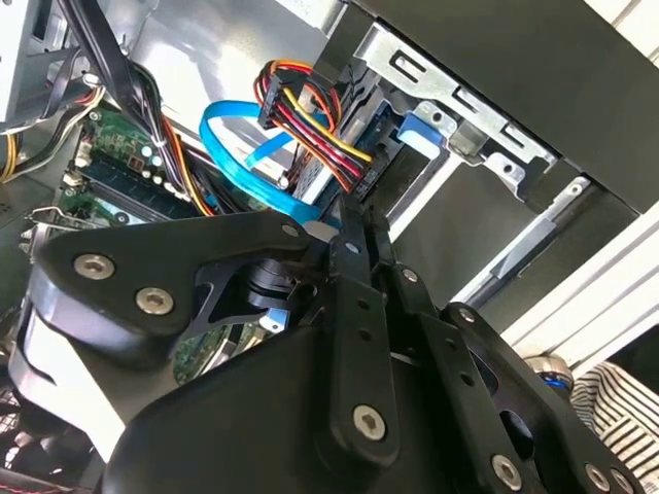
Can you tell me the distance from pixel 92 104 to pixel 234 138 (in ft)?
0.33

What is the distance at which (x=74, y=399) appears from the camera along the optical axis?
0.07m

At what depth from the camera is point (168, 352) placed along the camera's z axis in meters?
0.07

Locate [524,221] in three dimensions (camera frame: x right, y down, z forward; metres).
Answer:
(0.081, -0.009, 0.167)

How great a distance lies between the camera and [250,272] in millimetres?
110

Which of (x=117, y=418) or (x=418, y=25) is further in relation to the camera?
(x=418, y=25)

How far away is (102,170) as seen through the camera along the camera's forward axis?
300 mm

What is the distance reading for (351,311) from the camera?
0.09 meters

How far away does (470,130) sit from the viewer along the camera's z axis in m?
0.16

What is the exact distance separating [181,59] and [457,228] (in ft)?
0.74

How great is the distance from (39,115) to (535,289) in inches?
10.78

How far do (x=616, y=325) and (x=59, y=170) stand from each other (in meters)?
0.53

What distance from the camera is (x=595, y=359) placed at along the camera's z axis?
42.6cm

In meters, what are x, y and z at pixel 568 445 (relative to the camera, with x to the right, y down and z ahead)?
(0.051, 0.043, 0.086)

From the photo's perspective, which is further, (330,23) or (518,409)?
(330,23)

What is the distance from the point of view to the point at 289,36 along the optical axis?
0.924 feet

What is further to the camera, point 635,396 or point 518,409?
point 635,396

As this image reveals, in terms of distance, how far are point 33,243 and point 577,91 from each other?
1.227ft

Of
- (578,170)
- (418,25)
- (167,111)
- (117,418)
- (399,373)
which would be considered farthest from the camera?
(167,111)

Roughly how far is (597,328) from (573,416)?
0.38 meters

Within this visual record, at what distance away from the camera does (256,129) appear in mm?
313

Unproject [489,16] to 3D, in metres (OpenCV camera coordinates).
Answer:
(0.048, -0.067, 0.120)

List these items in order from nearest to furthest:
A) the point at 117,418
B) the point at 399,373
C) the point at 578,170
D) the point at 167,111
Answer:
1. the point at 117,418
2. the point at 399,373
3. the point at 578,170
4. the point at 167,111
